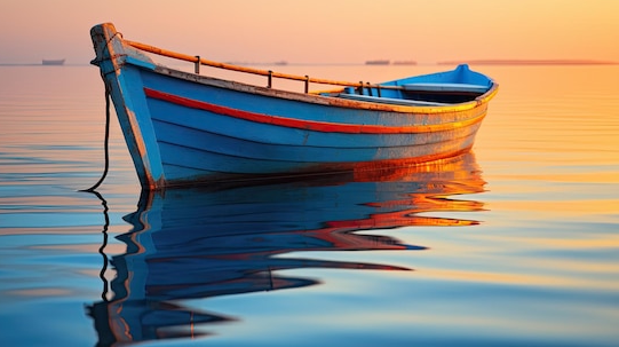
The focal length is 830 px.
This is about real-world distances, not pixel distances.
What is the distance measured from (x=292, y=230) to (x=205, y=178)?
3301mm

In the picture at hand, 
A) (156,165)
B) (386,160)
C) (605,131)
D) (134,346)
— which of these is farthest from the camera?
(605,131)

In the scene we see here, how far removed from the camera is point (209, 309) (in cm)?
583

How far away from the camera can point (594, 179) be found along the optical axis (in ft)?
44.0

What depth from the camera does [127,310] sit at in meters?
5.82

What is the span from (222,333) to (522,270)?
3.03m

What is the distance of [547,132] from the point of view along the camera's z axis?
2280 centimetres

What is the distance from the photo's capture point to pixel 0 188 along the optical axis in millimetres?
12043

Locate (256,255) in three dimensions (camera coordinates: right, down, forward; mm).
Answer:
(-485, 760, 7672)

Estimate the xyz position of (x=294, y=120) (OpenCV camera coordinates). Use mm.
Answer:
(-218, -771, 12158)

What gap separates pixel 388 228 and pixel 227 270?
2663 mm

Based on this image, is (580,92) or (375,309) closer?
(375,309)

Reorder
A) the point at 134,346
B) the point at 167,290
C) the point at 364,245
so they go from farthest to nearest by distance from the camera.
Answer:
the point at 364,245, the point at 167,290, the point at 134,346

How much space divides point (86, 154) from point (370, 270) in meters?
11.1

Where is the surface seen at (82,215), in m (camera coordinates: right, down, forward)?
(-2.68, 0.50, 9.86)

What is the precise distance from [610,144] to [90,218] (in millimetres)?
13400

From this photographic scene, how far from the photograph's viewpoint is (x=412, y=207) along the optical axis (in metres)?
10.7

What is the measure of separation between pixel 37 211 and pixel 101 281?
12.6 ft

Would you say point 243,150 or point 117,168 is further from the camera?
point 117,168

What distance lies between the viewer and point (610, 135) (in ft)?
70.0

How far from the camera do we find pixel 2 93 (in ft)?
145

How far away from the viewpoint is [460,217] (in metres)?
9.91

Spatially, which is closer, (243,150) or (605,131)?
(243,150)
